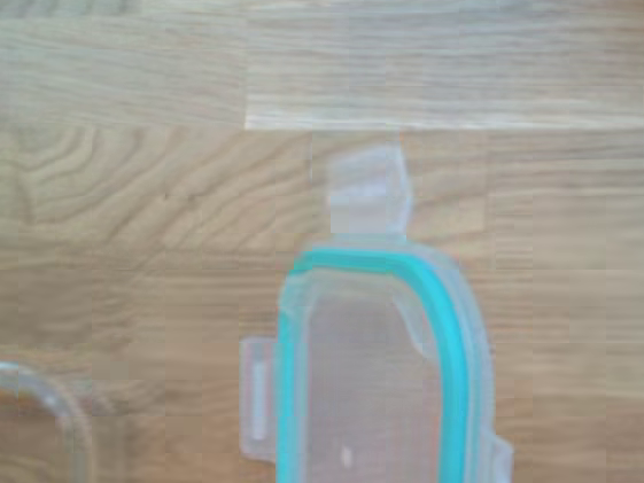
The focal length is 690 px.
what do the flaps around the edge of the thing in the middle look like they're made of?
they look like translucent plastic.

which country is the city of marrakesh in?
marrakesh is in morocco.

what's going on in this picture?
a see-through lid with a teal seal and side flaps is lying on a wooden surface, with the rounded corner of a clear object at the lower left.

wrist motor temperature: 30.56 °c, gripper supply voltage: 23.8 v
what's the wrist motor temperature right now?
it's 30.56 °c.

Which is further into the scene, the lid @ [375, 402] or the container @ [14, 446]?
container

Give me the depth of the spot at pixel [479, 140]. Use millimetres. Roughly is fine. Digits only.
266

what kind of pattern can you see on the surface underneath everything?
it has a wavy wood grain pattern.

